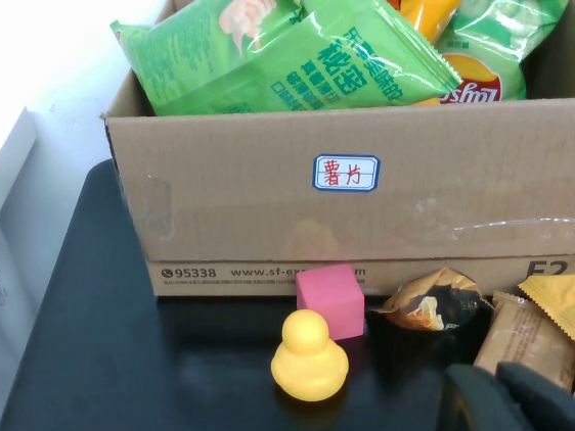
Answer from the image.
Operator: The brown bar @ (524, 342) to the duck @ (308, 357), how far?
A: 5 in B: 9 in C: 26 in D: 15 in
Robot: A
Operator: Would you say the duck is wider than 1 in?
A: No B: Yes
Robot: B
